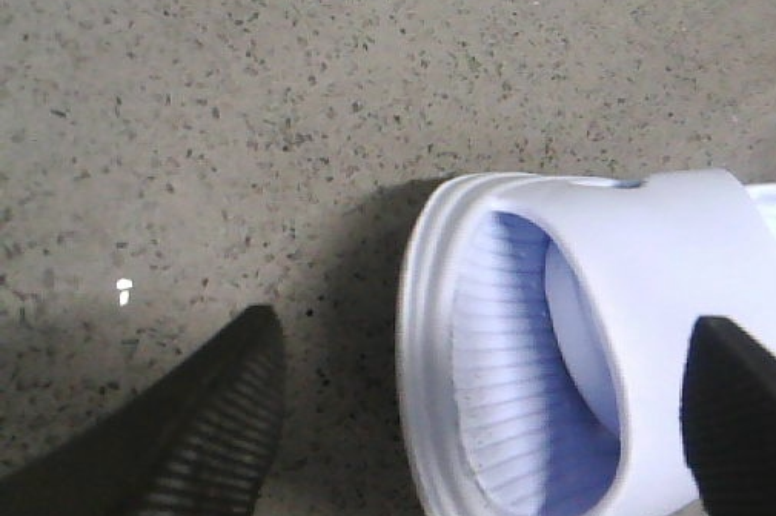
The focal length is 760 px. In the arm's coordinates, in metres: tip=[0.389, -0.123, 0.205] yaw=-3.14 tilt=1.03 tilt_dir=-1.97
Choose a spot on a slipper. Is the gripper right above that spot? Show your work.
Slipper: pixel (555, 294)
Where the gripper would land: (267, 449)
Offset right in the image ≈ 0.050 m
Offset up in the image ≈ 0.036 m
Image right, in the arm's axes = (cos(yaw), sin(yaw)) = (cos(-3.14), sin(-3.14)) = (-1.000, -0.002)
Image up, in the arm's axes = (-sin(yaw), cos(yaw)) = (0.002, -1.000)
Move = offset right * image right + offset up * image up = 0.050 * (-1.000, -0.002) + 0.036 * (0.002, -1.000) = (-0.050, -0.036) m
New position = tip + move = (0.389, -0.123) + (-0.050, -0.036) = (0.339, -0.159) m
Distance to move = sqrt((-0.050)^2 + (-0.036)^2) = 0.062 m
Lined up (within 0.02 m)? 0.062 >= 0.02, so no
